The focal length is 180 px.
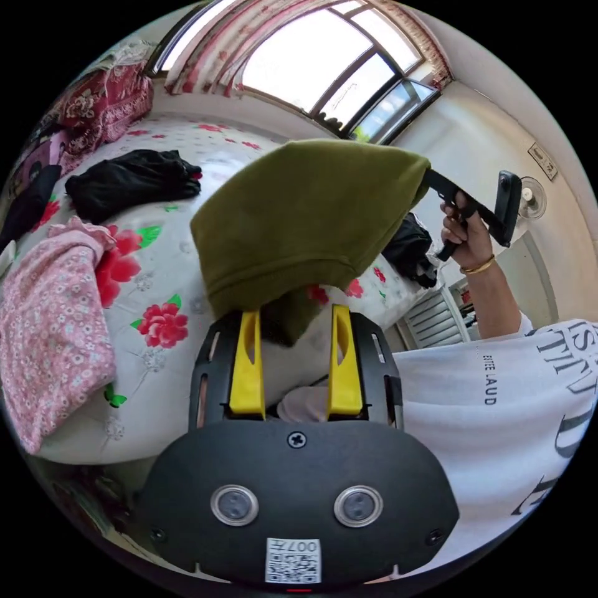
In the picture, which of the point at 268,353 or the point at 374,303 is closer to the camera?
the point at 268,353

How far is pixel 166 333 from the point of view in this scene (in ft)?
0.899

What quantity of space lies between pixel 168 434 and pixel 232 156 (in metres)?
1.312

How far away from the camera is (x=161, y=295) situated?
0.300m

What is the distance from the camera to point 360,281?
744 mm

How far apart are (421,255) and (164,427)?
1.485 metres

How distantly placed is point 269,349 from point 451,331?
2876mm

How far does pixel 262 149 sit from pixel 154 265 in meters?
1.476

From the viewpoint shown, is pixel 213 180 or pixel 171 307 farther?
pixel 213 180

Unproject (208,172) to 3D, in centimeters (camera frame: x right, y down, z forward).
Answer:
(-41.3, -59.1, 59.4)

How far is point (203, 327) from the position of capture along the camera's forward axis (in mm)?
323

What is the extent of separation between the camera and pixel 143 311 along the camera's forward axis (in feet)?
0.871

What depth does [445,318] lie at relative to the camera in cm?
212.4

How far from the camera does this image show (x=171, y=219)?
0.391 metres

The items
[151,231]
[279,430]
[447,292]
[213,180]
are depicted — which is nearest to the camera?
[279,430]

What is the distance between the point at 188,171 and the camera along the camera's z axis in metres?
0.422

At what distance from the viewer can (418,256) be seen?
1.053 meters

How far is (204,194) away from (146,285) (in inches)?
16.64

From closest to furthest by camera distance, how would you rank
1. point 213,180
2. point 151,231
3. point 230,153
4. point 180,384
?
point 180,384 < point 151,231 < point 213,180 < point 230,153

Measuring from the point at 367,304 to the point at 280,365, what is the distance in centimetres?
46.8

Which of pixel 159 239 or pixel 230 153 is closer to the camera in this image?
pixel 159 239

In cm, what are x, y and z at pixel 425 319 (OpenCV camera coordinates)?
(198.2, 25.2, 236.4)

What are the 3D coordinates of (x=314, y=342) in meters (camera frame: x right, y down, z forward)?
(0.036, 0.100, 0.452)
